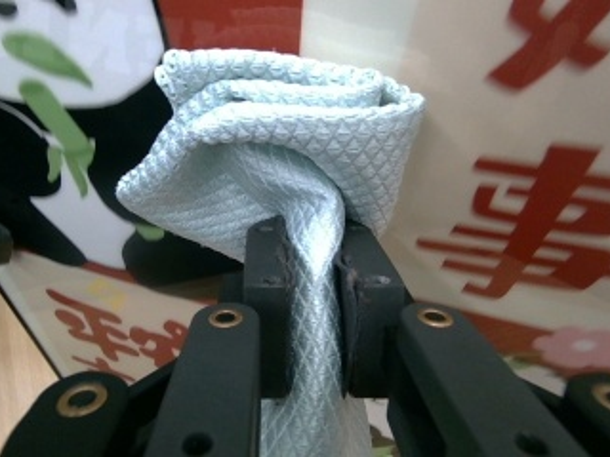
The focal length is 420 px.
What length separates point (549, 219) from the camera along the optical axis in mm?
94

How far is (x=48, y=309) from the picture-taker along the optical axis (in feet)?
0.637

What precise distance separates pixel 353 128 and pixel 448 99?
2.2 centimetres

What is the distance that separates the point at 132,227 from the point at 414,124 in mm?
102

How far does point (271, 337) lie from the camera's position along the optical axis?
0.246 ft

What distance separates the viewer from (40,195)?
0.448 feet

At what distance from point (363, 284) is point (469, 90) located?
42mm

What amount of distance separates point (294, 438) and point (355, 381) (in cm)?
1.6

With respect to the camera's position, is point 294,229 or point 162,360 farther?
point 162,360

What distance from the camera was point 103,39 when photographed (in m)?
0.094

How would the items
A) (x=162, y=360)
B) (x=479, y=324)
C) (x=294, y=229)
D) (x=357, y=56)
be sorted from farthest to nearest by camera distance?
(x=162, y=360)
(x=479, y=324)
(x=294, y=229)
(x=357, y=56)

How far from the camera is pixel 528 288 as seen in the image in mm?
108

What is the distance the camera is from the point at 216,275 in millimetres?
132

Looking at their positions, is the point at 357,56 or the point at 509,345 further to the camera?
the point at 509,345

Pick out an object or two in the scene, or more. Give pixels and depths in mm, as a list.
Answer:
- board (538, 143): 84 mm
- cloth (279, 124): 75 mm

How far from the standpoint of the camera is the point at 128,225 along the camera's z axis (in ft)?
0.447

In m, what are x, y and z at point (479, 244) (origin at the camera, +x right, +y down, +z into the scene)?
(0.042, 0.004, 0.103)

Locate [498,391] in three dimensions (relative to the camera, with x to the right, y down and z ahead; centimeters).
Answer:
(2.5, 2.1, 5.6)
